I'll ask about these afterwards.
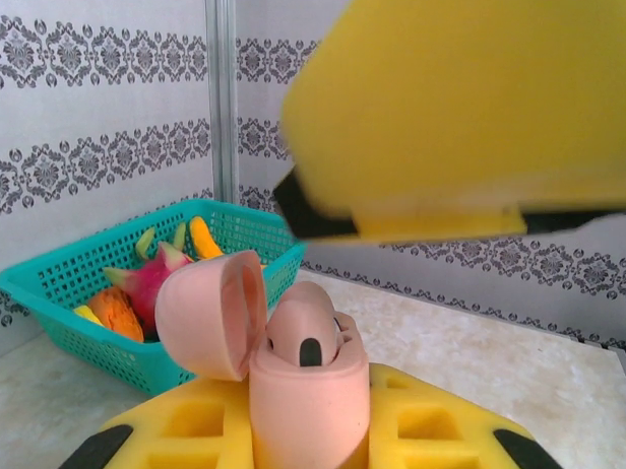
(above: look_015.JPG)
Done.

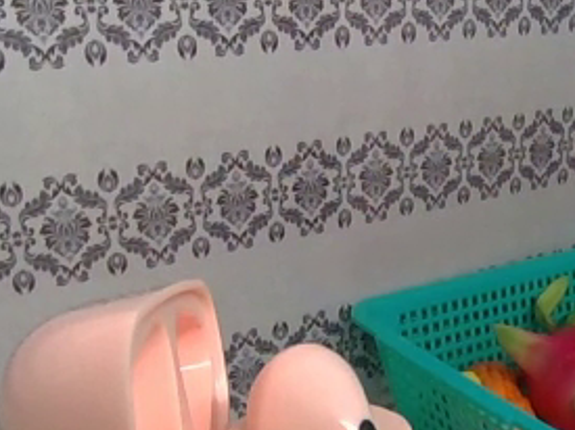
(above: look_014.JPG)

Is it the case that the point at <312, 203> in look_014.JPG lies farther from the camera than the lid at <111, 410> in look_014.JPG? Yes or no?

Yes

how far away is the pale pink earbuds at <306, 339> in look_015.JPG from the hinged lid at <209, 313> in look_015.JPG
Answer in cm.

It comes to 1.5 cm.

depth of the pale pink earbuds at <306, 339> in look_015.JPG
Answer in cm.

Approximately 6.2 cm.

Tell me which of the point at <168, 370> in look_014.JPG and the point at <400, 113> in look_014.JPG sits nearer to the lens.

I'd say the point at <168, 370> in look_014.JPG.

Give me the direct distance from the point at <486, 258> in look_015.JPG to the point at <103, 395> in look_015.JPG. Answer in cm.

Straight line: 57.7 cm.

